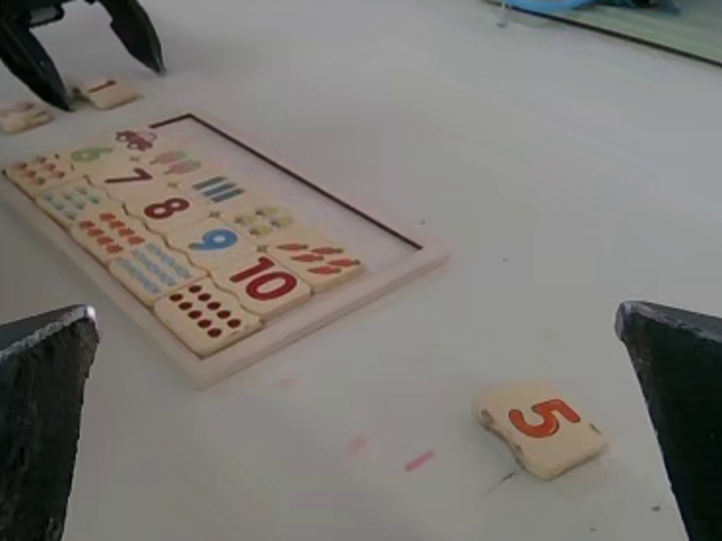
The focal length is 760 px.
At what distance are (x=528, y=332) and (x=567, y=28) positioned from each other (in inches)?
14.42

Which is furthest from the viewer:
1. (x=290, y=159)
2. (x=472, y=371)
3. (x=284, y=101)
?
(x=284, y=101)

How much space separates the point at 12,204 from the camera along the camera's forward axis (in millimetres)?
347

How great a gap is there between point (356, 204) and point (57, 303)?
0.14 metres

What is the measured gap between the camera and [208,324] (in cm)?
27.9

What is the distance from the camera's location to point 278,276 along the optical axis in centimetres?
30.6

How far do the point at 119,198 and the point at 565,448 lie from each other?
0.741 feet

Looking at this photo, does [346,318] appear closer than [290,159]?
Yes

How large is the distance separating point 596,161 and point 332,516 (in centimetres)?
26.1

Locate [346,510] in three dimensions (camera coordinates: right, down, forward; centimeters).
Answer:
(-0.5, 7.0, 22.2)

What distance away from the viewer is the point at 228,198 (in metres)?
0.35

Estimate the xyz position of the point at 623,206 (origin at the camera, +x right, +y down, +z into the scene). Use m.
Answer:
(0.122, -0.030, 0.372)

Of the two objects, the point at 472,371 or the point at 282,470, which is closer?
the point at 282,470

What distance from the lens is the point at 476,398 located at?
263 mm

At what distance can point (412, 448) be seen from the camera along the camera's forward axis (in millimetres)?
243

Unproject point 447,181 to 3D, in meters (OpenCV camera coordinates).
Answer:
(0.041, -0.044, 0.386)

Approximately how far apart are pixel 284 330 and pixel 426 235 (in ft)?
0.30

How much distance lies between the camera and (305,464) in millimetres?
235

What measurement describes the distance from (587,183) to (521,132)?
0.196ft

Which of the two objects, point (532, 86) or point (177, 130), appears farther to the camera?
point (532, 86)

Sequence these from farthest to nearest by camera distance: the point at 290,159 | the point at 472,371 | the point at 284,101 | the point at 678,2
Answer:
the point at 678,2 → the point at 284,101 → the point at 290,159 → the point at 472,371

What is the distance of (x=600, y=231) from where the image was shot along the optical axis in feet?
1.16

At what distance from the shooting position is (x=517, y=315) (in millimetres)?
302
